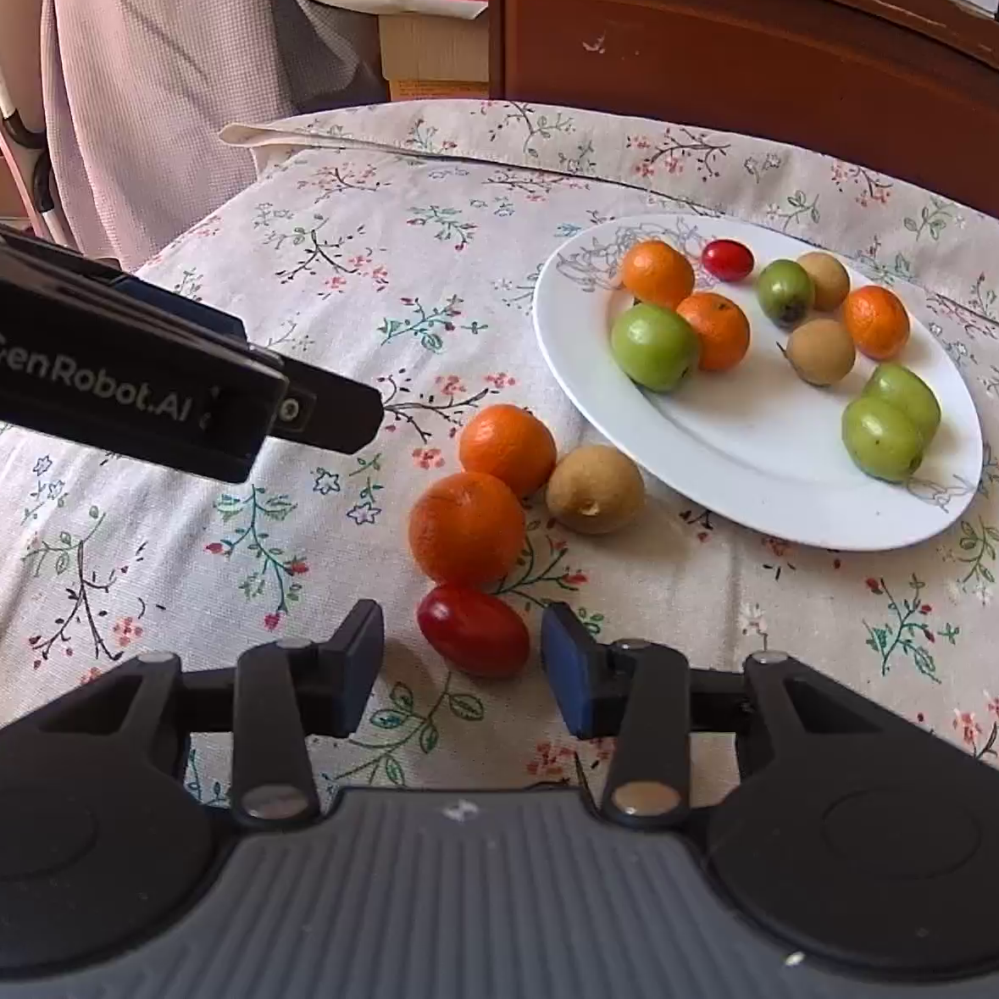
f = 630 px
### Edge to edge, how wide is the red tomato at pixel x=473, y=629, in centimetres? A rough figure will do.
2 centimetres, roughly.

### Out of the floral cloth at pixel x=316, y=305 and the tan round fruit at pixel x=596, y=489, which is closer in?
the tan round fruit

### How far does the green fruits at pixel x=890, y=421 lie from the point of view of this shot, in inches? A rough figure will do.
The depth is 7 inches.

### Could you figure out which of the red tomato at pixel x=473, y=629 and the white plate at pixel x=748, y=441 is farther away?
That would be the white plate.

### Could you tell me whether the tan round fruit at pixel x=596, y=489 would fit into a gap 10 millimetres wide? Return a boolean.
False

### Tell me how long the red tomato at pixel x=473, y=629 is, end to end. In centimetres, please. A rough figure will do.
3 centimetres, roughly.

